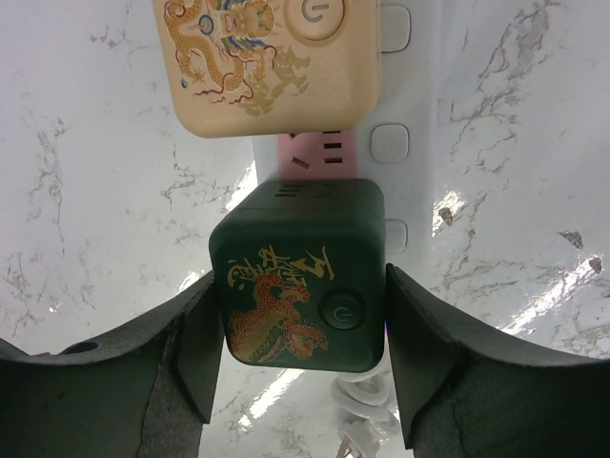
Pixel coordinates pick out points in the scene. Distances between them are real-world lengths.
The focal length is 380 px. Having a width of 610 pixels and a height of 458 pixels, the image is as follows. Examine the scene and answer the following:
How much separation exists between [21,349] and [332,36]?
1.091 ft

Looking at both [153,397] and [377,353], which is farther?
[377,353]

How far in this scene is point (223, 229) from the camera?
0.391 ft

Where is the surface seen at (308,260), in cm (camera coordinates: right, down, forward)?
(-0.1, 0.9, 11.5)

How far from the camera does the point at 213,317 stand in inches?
4.74

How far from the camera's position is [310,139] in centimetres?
15.7

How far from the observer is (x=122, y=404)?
0.064 m

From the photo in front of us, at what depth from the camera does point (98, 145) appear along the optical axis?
0.210 metres

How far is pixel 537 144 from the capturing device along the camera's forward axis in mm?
171

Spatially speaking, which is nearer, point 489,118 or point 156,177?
point 489,118

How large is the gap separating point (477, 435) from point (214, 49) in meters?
0.122

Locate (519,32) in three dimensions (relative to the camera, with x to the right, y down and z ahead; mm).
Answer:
(88, -83, 156)

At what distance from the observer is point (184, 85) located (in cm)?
12.3

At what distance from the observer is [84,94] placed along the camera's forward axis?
7.85 inches

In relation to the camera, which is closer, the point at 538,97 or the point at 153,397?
the point at 153,397

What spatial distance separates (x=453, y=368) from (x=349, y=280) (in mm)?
45

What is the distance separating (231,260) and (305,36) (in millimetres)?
72
